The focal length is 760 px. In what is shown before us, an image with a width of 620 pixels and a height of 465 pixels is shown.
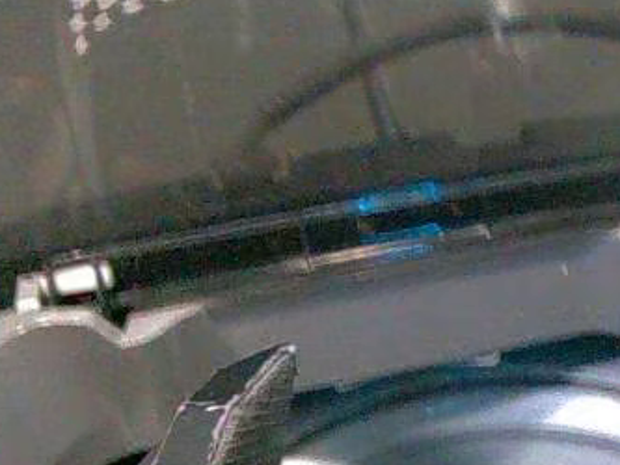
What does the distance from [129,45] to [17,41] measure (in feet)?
0.159

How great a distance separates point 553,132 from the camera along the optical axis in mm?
406

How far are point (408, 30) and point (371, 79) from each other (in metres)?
0.030

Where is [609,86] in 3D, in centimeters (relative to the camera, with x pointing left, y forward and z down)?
(-16.1, 39.5, -7.9)

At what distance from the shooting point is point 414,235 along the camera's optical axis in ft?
1.344

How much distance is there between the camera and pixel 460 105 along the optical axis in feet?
1.306

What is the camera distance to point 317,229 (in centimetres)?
41.2

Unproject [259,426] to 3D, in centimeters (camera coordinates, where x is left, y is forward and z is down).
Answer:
(0.6, 9.3, 2.4)

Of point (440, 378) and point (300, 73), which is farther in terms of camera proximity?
point (440, 378)

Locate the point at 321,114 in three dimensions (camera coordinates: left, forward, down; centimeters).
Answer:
(-0.6, 39.7, -6.0)

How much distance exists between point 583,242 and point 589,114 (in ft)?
0.232

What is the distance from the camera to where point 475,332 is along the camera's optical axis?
429 millimetres

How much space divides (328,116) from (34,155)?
0.145 metres

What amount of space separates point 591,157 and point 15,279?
315 millimetres

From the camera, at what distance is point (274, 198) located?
1.362 ft

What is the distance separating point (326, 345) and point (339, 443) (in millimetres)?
105

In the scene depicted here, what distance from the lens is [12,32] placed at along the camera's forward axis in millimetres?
374

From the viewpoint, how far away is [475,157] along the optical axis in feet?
1.347

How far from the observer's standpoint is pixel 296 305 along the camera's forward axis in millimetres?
417

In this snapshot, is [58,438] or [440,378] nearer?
[58,438]

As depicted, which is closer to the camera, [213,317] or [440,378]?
[213,317]
